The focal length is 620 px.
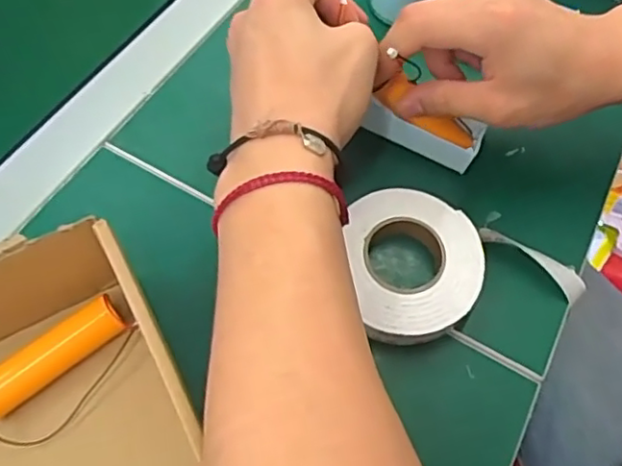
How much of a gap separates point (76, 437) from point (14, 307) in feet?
0.246

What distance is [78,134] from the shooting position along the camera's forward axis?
16.25 inches

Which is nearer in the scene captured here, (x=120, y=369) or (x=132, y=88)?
(x=120, y=369)

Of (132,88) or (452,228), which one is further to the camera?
(132,88)

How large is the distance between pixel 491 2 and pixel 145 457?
0.937 ft

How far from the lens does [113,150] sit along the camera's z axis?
397mm

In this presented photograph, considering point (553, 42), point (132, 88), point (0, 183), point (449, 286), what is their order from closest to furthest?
point (553, 42), point (449, 286), point (0, 183), point (132, 88)

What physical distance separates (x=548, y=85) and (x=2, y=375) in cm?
31.0

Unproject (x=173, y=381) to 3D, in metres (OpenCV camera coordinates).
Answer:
(-0.054, 0.058, 0.260)

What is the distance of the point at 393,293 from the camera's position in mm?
339

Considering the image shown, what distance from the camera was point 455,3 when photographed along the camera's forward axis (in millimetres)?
312

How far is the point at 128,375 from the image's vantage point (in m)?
0.332

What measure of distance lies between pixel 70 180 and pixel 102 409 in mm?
141

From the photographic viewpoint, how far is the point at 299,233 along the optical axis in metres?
0.241

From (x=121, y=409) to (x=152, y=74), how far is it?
0.760 feet

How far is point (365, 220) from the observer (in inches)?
13.90

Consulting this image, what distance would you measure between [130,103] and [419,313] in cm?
24.9

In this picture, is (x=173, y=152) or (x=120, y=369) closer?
(x=120, y=369)

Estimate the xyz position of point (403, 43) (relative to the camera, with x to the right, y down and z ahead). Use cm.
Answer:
(4.9, -10.0, 31.4)

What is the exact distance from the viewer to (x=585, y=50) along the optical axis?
311mm

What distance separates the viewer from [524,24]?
0.297 metres

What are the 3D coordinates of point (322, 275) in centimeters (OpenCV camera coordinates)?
(0.5, 1.5, 23.2)

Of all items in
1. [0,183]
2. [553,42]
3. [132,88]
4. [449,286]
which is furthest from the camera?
[132,88]
